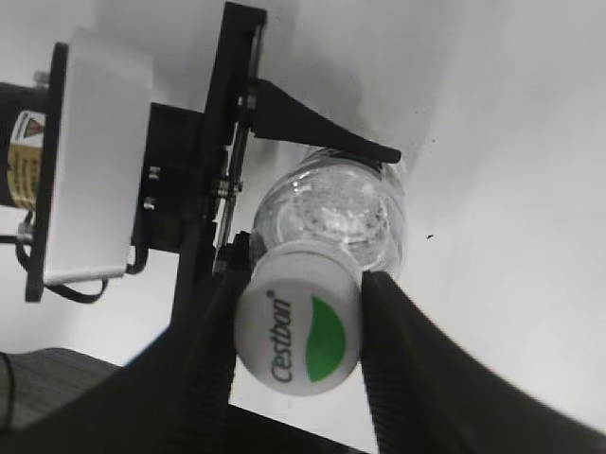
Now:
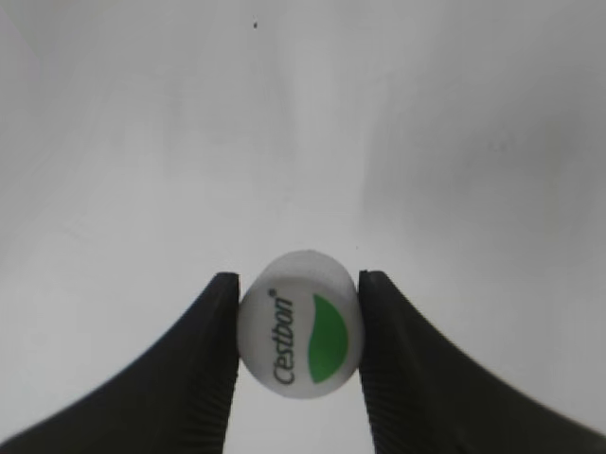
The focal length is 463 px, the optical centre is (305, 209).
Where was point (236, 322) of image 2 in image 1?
on the gripper
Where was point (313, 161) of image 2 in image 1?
out of view
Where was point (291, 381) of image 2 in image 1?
moved
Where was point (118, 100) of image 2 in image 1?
out of view
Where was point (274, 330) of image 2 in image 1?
moved
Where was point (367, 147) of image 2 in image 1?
out of view
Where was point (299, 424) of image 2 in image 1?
out of view
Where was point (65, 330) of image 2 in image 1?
[593, 220]
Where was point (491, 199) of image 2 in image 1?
out of view
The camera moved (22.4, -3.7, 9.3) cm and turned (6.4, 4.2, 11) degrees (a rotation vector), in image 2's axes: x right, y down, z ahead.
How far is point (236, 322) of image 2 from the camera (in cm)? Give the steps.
Match in image 1: it moves with the camera, so can't triangulate
Depth by eye ≈ 10.6 cm
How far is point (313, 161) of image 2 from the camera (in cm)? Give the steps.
Match in image 1: out of view, so can't triangulate
Depth by eye ≈ 15.0 cm
